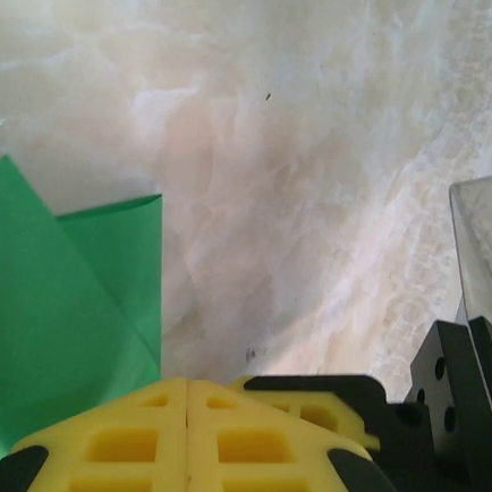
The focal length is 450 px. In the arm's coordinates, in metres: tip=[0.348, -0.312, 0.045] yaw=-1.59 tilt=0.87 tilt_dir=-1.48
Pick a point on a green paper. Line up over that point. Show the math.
Green paper: pixel (11, 319)
Spot straight below the gripper: (114, 356)
Offset right in the image ≈ -0.022 m
Offset up in the image ≈ 0.020 m
Image right, in the arm's axes = (cos(yaw), sin(yaw)) = (cos(-1.59), sin(-1.59)) = (-0.019, -1.000)
Image up, in the arm's axes = (-sin(yaw), cos(yaw)) = (1.000, -0.019)
Move = offset right × image right + offset up × image up = -0.022 × (-0.019, -1.000) + 0.020 × (1.000, -0.019) = (0.020, 0.022) m
New position = tip + move = (0.348, -0.312) + (0.020, 0.022) = (0.368, -0.290) m
Distance to move = √(0.020² + 0.022²) = 0.030 m
Lined up before moving (within 0.02 m)? 0.030 ≥ 0.02, so no
